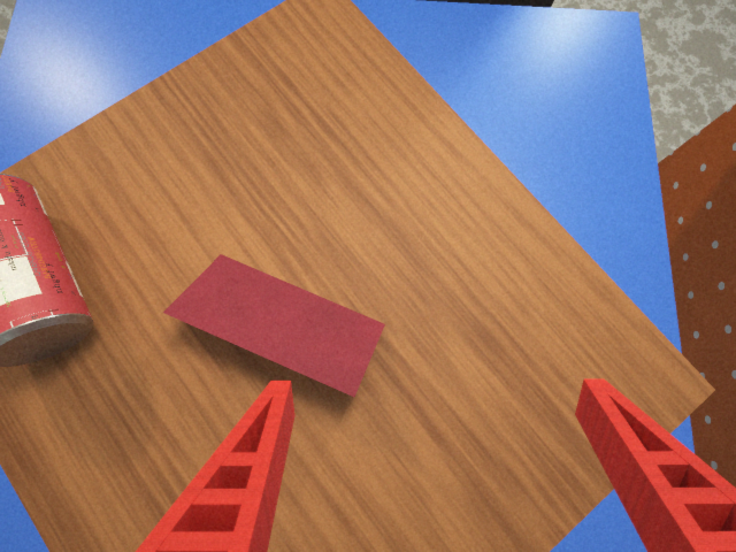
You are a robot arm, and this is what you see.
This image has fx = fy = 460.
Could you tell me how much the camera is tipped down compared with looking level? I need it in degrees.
76°.
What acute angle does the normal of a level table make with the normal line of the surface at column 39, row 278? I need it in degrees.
50°.
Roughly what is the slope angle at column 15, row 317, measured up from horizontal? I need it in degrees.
16°.
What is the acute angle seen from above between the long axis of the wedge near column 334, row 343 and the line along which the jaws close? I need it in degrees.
23°.
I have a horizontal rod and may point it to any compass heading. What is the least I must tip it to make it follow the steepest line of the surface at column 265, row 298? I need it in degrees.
35°.
